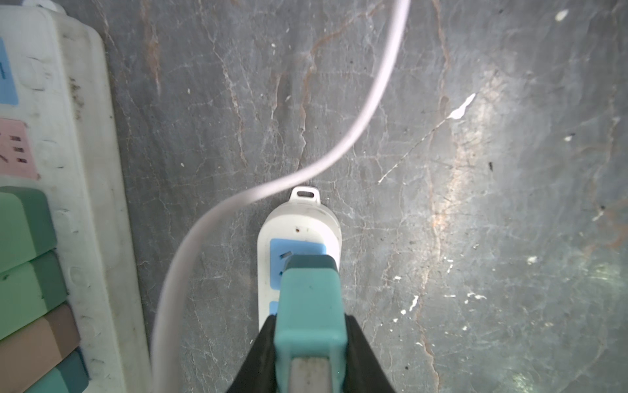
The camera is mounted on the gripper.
1. Depth reading at pixel (335, 313)? Tell me briefly.
77 mm or so.
2. depth of pixel (288, 13)
Tell me briefly.
The depth is 124 mm.
3. Distance from pixel (335, 313) to pixel (374, 170)? Tell me briefly.
Estimated: 89 mm.
4. Please tell me the depth of pixel (191, 204) as seen from the camera. Tell me briefly.
I'd say 166 mm.
5. What is the depth value of pixel (383, 199)? Tell me briefly.
Its depth is about 145 mm.
6. Between pixel (180, 354) and pixel (374, 170), which is at greater depth? Tell me briefly.
I think pixel (180, 354).
